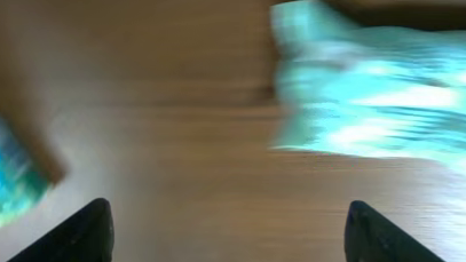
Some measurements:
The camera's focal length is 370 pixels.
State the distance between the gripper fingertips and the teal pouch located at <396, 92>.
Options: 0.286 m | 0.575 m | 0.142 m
0.142 m
